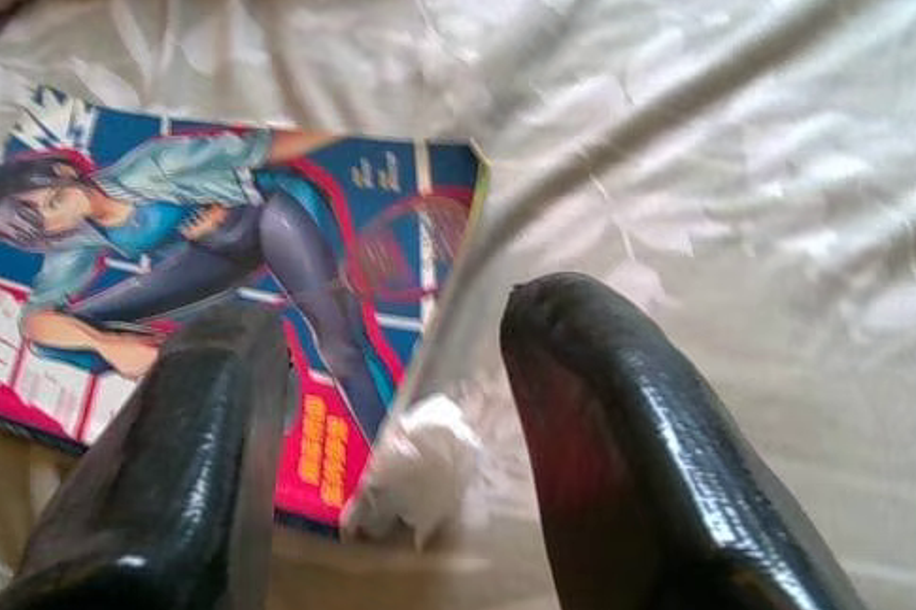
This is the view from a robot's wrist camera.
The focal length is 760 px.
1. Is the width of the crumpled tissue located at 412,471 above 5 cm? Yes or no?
no
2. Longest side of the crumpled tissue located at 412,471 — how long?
approx. 4.5 cm
